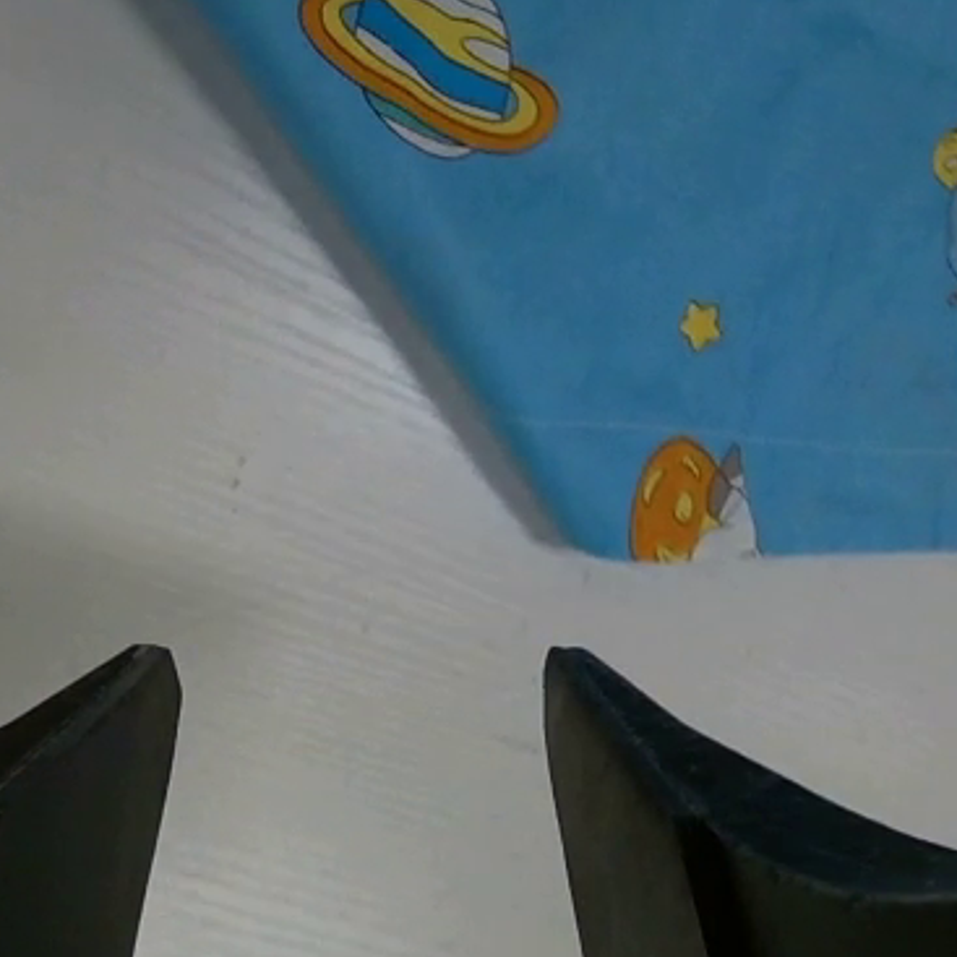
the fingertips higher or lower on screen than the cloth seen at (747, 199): lower
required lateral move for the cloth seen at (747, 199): right
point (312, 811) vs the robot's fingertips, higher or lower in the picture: lower
